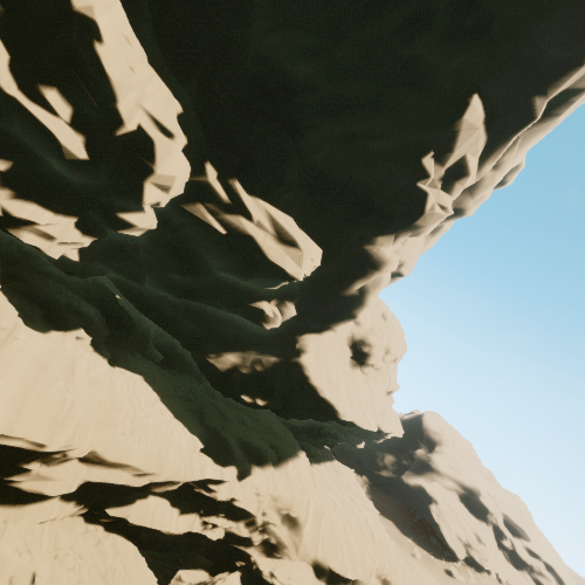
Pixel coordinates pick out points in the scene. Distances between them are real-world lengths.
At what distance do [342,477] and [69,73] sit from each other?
43.9 meters

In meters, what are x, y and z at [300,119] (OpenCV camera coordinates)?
(0.32, -7.75, 17.48)

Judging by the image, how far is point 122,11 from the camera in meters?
9.48

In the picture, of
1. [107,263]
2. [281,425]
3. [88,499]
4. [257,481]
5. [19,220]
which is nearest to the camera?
[19,220]

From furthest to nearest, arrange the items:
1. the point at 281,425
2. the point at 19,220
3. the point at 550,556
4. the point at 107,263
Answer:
the point at 550,556 > the point at 281,425 > the point at 107,263 > the point at 19,220

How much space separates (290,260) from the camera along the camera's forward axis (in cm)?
1616

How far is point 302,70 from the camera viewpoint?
1647 cm

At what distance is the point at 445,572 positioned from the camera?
5069 cm

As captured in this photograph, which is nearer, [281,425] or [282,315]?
[282,315]

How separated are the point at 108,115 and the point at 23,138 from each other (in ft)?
7.70

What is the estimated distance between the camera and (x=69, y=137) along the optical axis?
9.36m

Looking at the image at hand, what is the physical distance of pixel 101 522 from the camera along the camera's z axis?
14289mm

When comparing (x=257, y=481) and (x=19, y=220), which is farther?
(x=257, y=481)

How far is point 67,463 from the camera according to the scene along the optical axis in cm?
1194

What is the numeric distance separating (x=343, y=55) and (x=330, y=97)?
156cm

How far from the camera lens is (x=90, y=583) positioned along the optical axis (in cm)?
1110

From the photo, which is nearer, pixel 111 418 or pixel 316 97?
pixel 111 418

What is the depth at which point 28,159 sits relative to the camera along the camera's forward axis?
1003cm

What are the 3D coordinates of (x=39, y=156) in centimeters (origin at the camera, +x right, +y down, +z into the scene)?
(-693, -369, 1036)

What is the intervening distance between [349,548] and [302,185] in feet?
70.9

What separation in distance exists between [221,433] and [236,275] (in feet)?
30.9

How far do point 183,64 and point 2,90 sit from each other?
7.68m

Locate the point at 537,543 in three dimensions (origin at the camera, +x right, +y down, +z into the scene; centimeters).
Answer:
(4479, 4606, 6652)
